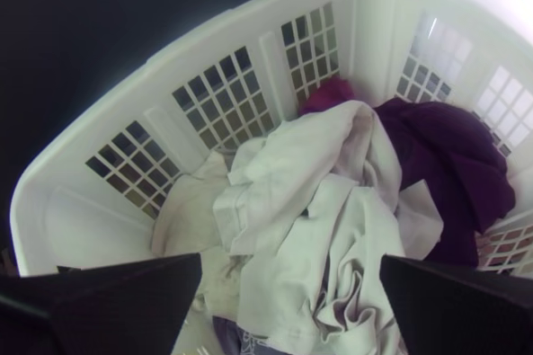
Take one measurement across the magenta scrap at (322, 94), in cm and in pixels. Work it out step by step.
Physical size ≈ 7.9 cm
Edges: (301, 104), (349, 84)
Apparent size = √((349 - 301)² + (104 - 84)²) = 52 px
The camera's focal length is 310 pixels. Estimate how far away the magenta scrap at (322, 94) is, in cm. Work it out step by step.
Depth = focal length · physical size / apparent size = 310 · 7.9 / 52 = 47.1 cm
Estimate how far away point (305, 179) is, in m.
0.308
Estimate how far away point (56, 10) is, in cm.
49.3
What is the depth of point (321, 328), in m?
0.262
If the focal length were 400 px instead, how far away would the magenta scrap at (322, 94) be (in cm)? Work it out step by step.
Depth = focal length · physical size / apparent size = 400 · 7.9 / 52 = 60.8 cm
